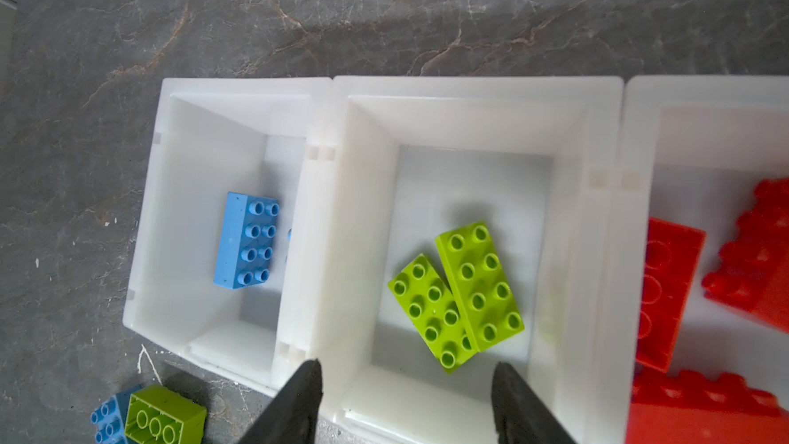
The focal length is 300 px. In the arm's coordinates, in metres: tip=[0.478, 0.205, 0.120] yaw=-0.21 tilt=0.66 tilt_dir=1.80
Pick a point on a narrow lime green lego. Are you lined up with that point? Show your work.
Narrow lime green lego: at (164, 426)
Where the gripper would land if lowered vertically: (451, 314)
Error right in the picture ≈ -0.234 m
Error up in the picture ≈ -0.097 m
Picture right, in the arm's axes = (cos(yaw), sin(yaw)) = (cos(-0.21), sin(-0.21)) = (0.978, -0.208)
Picture up, in the arm's axes = (-sin(yaw), cos(yaw)) = (0.208, 0.978)
Move = error right × picture right + error up × picture up = -0.234 × (0.978, -0.208) + (-0.097) × (0.208, 0.978) = (-0.249, -0.046) m
Goal = tip + move = (0.478, 0.205) + (-0.249, -0.046) = (0.229, 0.159) m
Distance to move = √((-0.249)² + (-0.046)²) = 0.253 m
Lined up (within 0.02 m)? 0.253 ≥ 0.02, so no
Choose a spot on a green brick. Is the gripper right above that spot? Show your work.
Green brick: at (418, 287)
Where the gripper would land if lowered vertically: (451, 314)
Error right in the picture ≈ -0.021 m
Error up in the picture ≈ 0.014 m
Picture right, in the arm's axes = (cos(yaw), sin(yaw)) = (cos(-0.21), sin(-0.21)) = (0.978, -0.208)
Picture up, in the arm's axes = (-sin(yaw), cos(yaw)) = (0.208, 0.978)
Move = error right × picture right + error up × picture up = -0.021 × (0.978, -0.208) + 0.014 × (0.208, 0.978) = (-0.018, 0.018) m
Goal = tip + move = (0.478, 0.205) + (-0.018, 0.018) = (0.460, 0.223) m
Distance to move = √((-0.018)² + 0.018²) = 0.025 m
Lined up (within 0.02 m)? 0.025 ≥ 0.02, so no
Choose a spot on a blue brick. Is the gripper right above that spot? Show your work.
Blue brick: at (249, 220)
Where the gripper would land if lowered vertically: (451, 314)
Error right in the picture ≈ -0.142 m
Error up in the picture ≈ 0.055 m
Picture right, in the arm's axes = (cos(yaw), sin(yaw)) = (cos(-0.21), sin(-0.21)) = (0.978, -0.208)
Picture up, in the arm's axes = (-sin(yaw), cos(yaw)) = (0.208, 0.978)
Move = error right × picture right + error up × picture up = -0.142 × (0.978, -0.208) + 0.055 × (0.208, 0.978) = (-0.127, 0.083) m
Goal = tip + move = (0.478, 0.205) + (-0.127, 0.083) = (0.351, 0.288) m
Distance to move = √((-0.127)² + 0.083²) = 0.152 m
Lined up (within 0.02 m)? 0.152 ≥ 0.02, so no
